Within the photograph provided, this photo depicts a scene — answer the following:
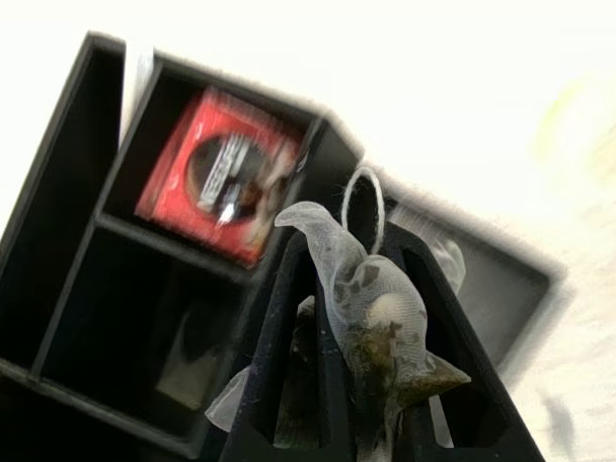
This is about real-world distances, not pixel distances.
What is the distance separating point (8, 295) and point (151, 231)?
0.073 m

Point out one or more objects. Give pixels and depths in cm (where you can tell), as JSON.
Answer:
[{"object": "tea bag", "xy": [375, 311]}, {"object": "red sachet", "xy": [218, 173], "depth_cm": 32.4}]

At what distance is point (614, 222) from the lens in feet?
1.055

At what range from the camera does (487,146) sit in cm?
35.0

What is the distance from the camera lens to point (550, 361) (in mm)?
313

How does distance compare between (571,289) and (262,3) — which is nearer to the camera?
(571,289)

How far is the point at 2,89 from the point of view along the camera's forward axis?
458 mm

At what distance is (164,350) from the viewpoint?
360 mm

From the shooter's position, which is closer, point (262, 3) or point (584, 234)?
point (584, 234)

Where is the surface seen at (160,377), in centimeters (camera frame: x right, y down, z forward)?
(-8.0, 8.1, 35.7)

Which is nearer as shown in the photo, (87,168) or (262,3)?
(87,168)

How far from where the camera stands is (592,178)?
13.01 inches

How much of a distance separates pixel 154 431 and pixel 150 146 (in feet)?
0.435

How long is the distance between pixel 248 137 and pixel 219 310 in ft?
0.319

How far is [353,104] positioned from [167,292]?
0.147m

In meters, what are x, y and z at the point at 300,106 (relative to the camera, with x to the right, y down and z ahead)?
(-0.003, -0.054, 0.298)

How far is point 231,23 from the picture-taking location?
16.46 inches

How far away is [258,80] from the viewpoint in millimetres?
402
